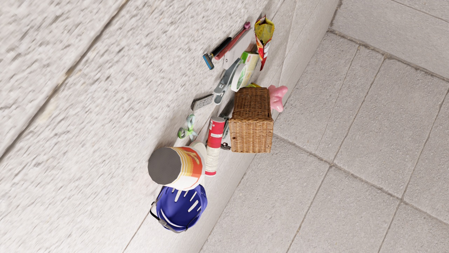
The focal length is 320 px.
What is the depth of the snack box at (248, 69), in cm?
117.3
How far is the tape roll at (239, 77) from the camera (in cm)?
104.7
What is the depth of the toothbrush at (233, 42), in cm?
91.5
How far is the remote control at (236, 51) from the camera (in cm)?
97.3
